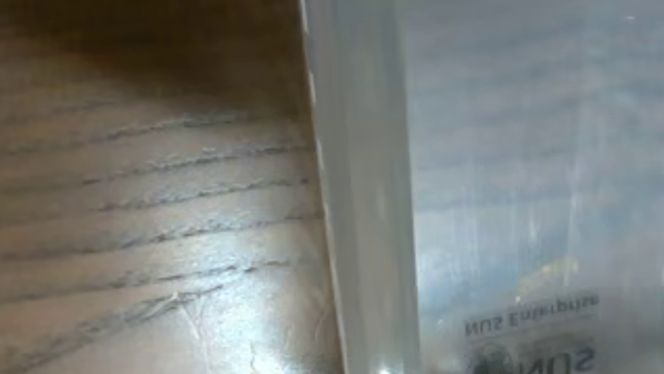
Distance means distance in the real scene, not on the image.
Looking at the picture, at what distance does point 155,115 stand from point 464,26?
0.222ft

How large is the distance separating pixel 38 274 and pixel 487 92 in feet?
0.355

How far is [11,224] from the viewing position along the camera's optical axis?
5.65 inches

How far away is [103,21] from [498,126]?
3.45 inches

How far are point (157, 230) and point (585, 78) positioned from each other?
0.334ft

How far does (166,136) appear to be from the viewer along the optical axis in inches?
5.70

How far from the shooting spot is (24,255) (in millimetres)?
146

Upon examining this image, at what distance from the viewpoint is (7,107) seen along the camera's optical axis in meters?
0.136

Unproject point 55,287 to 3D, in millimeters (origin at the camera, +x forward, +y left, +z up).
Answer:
(150, 63, -23)

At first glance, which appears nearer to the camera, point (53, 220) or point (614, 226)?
point (53, 220)

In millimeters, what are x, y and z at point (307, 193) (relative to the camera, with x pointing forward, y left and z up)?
(155, 6, -2)

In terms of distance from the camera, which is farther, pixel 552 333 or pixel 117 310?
pixel 552 333

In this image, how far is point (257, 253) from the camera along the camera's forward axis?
0.158 metres

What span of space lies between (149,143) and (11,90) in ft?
0.095

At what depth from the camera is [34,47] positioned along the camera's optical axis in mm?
133

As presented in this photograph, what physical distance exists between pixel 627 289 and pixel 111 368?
134 millimetres

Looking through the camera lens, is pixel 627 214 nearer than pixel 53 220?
No

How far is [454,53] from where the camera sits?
0.151 m

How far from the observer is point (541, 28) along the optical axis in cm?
15.3

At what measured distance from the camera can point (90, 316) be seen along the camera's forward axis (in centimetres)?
15.4

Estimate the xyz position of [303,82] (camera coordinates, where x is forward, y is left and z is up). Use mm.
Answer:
(147, 6, 22)
